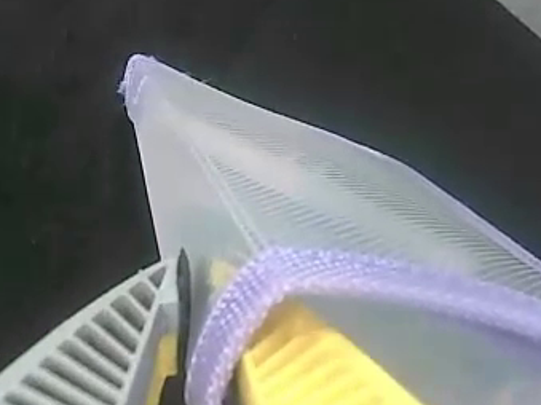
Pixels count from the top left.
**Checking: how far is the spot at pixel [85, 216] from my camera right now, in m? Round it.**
Approximately 0.30 metres.

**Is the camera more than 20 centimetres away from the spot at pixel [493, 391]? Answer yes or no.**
No

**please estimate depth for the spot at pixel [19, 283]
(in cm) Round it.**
28 centimetres or so.

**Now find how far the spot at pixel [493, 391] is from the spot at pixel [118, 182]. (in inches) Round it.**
8 inches or so.

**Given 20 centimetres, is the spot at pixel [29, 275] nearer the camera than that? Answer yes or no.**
No

